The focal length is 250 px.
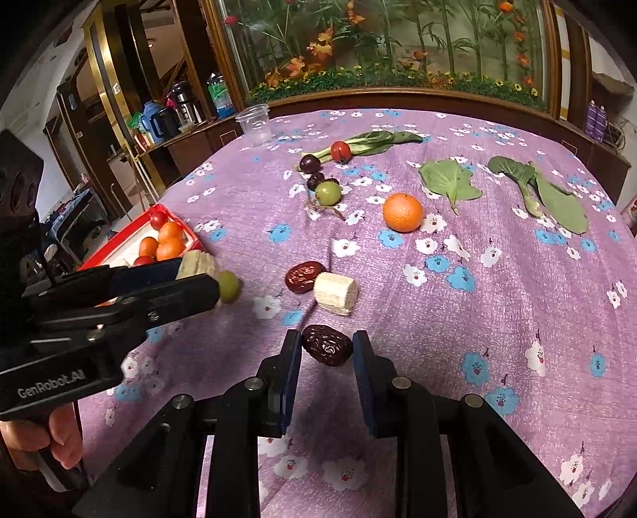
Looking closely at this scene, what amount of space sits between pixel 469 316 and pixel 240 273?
0.193 metres

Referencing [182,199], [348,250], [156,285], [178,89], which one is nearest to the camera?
[156,285]

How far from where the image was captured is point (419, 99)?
89.1cm

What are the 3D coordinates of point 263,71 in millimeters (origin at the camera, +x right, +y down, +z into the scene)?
(-356, -1180, 1026)

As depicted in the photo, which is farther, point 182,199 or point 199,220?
point 182,199

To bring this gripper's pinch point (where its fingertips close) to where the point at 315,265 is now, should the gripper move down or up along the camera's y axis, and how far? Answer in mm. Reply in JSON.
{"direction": "up", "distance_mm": 43}

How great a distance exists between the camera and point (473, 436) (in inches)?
1.90

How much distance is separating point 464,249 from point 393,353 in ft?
0.360

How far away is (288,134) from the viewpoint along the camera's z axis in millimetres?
488

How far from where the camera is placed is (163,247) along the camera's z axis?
21.9 cm

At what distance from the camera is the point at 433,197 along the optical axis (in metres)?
0.237

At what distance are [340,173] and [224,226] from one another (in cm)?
16.4

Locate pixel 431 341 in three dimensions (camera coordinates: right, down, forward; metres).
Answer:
(0.068, 0.043, 0.143)

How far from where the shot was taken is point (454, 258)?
177 millimetres

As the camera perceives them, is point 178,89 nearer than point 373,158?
No

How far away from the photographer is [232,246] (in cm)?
24.6

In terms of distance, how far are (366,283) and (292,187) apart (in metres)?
0.167

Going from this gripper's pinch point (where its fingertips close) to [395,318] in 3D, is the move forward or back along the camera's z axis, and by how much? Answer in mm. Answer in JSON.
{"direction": "forward", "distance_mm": 30}

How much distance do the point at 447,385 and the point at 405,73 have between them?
133.3 cm

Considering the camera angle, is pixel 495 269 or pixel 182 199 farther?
pixel 182 199

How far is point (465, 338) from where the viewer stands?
0.453 feet

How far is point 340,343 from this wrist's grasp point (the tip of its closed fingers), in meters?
0.015

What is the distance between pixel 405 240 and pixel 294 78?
1327mm

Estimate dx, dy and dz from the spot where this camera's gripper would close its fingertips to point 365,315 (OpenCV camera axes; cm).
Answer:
(2.7, -0.8, 3.6)

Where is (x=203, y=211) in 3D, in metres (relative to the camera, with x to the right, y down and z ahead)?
(-0.177, -0.092, 0.317)

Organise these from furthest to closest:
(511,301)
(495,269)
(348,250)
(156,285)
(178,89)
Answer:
1. (178,89)
2. (348,250)
3. (495,269)
4. (511,301)
5. (156,285)

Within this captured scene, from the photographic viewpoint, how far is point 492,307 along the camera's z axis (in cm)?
14.7
